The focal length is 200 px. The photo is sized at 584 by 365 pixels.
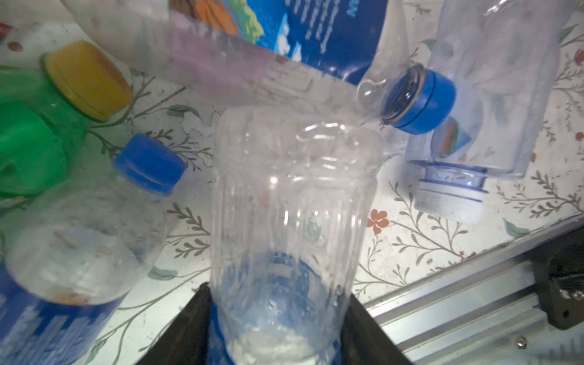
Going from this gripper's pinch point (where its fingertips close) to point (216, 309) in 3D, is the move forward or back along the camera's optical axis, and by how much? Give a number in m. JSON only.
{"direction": "back", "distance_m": 0.020}

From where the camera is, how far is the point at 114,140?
0.134 metres

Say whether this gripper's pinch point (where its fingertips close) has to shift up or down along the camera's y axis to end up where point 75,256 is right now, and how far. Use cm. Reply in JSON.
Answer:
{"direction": "up", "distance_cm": 1.9}

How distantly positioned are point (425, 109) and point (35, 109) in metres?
0.182

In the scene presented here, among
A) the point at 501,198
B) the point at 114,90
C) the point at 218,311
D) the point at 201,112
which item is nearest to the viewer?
the point at 218,311

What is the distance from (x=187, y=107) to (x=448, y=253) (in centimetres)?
22.3

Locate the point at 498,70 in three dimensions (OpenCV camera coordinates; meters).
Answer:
(0.167, -0.077, 0.152)

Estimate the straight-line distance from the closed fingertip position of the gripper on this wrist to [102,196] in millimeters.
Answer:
93

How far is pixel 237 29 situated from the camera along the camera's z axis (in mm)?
72

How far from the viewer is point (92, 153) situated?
0.134 m

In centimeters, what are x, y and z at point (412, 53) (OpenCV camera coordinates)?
(9.8, -8.5, 14.5)

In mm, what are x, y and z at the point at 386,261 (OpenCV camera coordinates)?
(87, 59, 160)

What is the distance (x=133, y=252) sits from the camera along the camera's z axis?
0.101 metres

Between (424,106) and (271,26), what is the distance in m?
0.083

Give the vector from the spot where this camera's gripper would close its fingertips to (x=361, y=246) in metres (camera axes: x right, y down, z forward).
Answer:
(0.067, -0.004, 0.062)

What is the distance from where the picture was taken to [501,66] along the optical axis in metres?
0.152

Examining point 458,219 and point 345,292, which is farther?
point 458,219

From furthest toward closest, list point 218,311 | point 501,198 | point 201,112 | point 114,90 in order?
point 501,198
point 201,112
point 114,90
point 218,311

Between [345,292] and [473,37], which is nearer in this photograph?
[345,292]

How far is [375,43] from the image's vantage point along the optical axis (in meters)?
0.078

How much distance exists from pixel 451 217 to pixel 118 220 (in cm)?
17.7

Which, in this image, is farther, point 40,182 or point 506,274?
point 506,274

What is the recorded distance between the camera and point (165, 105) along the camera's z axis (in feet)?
0.441

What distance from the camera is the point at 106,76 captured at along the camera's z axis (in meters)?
0.095

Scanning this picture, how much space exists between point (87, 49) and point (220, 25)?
0.067 m

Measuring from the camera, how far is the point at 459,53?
5.83 inches

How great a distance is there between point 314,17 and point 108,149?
0.142 m
